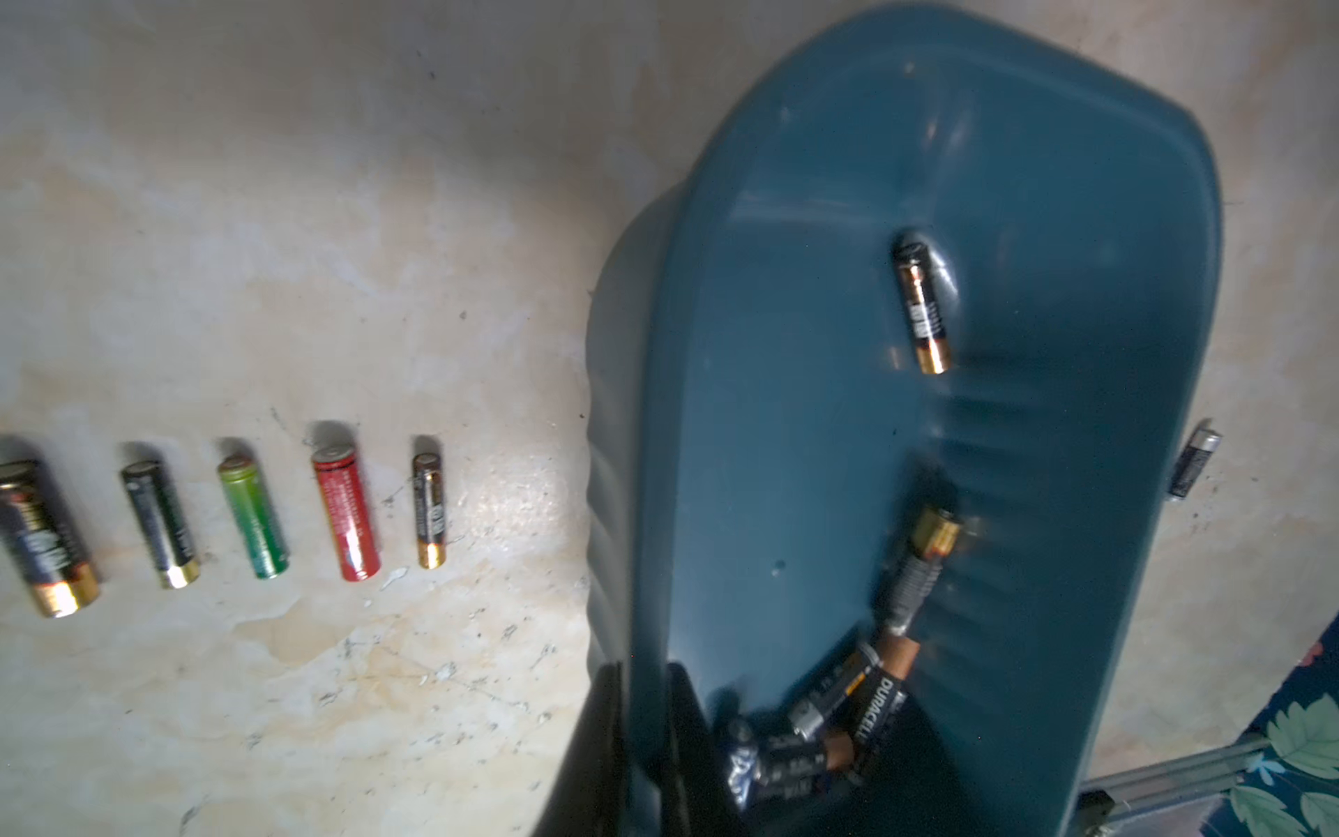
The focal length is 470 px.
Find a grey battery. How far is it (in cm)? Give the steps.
Position in the image: (146, 480)
Edges: (139, 461), (185, 585)
Apparent size = √((185 - 139)² + (585 - 461)²) = 132 px
Physical size ≈ 4.4 cm
Distance = focal length × physical size / apparent size = 470 × 4.4 / 132 = 15.7 cm
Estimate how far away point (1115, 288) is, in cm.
12.0
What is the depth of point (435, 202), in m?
0.146
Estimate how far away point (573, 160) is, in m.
0.150
